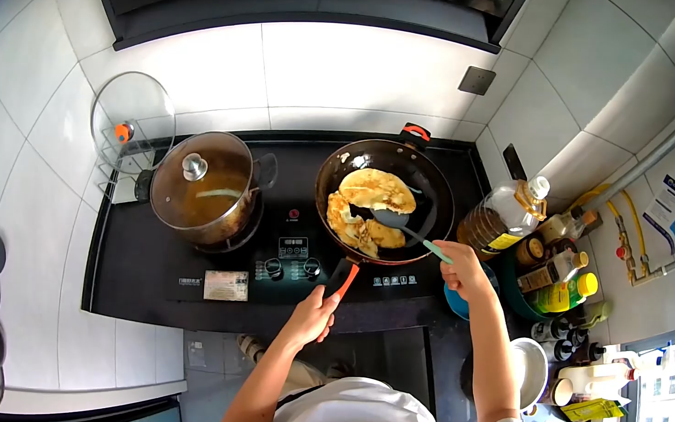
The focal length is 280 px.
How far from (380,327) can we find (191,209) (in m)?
0.538

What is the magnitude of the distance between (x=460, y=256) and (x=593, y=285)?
405 millimetres

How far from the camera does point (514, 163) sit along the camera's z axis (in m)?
0.706

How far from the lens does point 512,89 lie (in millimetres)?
691

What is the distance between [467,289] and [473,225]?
1.082ft

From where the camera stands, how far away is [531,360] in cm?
55.8

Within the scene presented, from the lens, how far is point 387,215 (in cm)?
66.7

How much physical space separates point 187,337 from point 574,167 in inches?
74.13

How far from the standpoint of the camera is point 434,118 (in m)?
0.844

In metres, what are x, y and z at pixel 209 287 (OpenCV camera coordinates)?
(-0.335, 0.190, 0.659)

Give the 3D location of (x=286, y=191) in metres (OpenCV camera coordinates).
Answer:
(-0.161, -0.061, 0.876)

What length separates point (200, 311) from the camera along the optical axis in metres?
0.650

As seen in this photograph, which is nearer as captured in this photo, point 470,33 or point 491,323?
point 491,323

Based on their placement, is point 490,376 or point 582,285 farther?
point 582,285

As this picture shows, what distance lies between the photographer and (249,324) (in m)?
0.648

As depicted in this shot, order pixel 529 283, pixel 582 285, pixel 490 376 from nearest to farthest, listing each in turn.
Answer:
1. pixel 490 376
2. pixel 582 285
3. pixel 529 283

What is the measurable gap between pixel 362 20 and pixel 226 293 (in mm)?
690

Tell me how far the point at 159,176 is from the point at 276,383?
1.671 ft

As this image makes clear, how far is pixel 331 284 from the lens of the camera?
49.2cm

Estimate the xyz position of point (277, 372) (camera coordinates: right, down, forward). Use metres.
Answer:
(-0.094, 0.233, 0.359)

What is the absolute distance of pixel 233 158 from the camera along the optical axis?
2.243ft

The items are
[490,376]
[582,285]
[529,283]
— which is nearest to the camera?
[490,376]

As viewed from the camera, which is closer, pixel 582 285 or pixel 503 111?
pixel 582 285
